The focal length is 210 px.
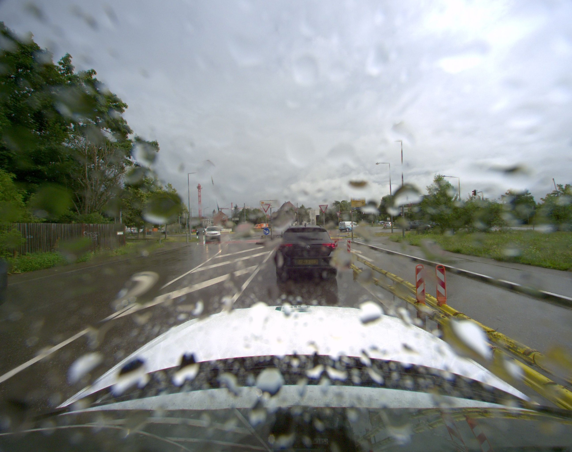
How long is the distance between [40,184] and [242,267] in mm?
14181

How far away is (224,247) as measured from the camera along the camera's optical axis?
57.7 ft

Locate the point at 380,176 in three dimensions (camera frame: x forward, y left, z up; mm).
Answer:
(21427, -9069, 4811)

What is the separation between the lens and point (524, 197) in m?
67.4

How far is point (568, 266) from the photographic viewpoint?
5848 millimetres

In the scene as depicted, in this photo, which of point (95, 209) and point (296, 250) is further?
point (95, 209)

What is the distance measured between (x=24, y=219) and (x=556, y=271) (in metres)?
20.1

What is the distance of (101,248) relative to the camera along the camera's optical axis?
1333cm

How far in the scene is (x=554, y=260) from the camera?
645cm

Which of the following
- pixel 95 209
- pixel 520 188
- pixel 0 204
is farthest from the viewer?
pixel 520 188

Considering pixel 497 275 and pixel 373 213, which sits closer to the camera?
pixel 497 275

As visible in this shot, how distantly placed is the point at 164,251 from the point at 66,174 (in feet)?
23.4

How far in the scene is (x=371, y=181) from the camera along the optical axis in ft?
71.1

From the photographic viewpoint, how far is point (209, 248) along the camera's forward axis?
27.9 meters

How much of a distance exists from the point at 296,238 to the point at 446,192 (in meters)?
21.6

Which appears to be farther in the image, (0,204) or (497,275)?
(0,204)

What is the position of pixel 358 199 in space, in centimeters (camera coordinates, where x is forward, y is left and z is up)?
(2223, -707, 257)

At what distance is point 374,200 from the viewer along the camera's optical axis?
2186 cm

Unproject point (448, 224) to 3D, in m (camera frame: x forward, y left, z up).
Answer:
(19.94, -14.73, -0.01)

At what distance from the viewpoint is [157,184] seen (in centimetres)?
3952

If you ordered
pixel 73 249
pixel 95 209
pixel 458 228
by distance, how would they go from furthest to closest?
pixel 458 228
pixel 95 209
pixel 73 249

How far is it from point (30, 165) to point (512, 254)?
23433 millimetres

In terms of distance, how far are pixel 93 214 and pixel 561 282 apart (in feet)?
63.2
